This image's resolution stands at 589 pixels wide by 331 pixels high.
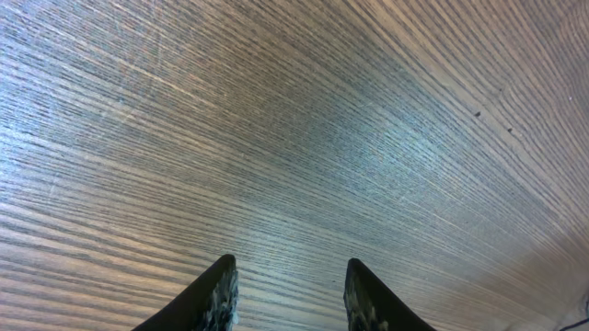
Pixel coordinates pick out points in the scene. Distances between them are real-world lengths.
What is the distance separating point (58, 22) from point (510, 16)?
0.169m

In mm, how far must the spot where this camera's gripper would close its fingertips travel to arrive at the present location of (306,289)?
91

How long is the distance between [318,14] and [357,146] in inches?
2.32

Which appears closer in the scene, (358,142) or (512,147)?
(358,142)

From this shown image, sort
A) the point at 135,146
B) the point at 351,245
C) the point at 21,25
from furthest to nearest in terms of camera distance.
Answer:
the point at 351,245
the point at 135,146
the point at 21,25

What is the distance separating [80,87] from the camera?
9.3 centimetres

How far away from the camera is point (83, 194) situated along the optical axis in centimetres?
11.0

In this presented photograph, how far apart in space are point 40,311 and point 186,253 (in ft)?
0.215

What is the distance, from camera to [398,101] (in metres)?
0.133

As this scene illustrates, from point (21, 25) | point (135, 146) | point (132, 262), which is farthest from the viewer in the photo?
point (132, 262)

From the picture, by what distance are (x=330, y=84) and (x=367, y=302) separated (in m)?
0.081

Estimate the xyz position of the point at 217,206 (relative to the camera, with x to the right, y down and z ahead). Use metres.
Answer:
(-0.034, 0.017, 0.130)

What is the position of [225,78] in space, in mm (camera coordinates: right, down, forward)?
(-25, -31, 106)

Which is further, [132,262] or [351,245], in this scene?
[351,245]

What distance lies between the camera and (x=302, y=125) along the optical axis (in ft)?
0.405

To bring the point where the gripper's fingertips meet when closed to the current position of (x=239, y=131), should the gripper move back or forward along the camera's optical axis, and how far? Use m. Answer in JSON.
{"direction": "forward", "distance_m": 0.021}

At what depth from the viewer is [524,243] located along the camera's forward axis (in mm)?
234

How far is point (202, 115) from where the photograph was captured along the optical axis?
109 mm

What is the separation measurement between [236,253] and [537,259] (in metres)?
0.264

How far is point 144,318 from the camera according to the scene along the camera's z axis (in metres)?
0.150

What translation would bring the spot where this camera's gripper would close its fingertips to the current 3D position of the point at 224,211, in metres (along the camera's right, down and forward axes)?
(-0.031, -0.014, 0.037)

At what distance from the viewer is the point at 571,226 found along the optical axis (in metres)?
0.245

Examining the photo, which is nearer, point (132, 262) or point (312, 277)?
point (132, 262)

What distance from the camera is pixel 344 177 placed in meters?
0.144

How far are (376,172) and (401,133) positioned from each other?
2.2 cm

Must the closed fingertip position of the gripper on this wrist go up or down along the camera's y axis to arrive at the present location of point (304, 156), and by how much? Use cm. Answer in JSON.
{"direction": "up", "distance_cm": 3.8}

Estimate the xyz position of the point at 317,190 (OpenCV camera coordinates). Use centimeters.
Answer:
(1.1, 1.2, 14.3)
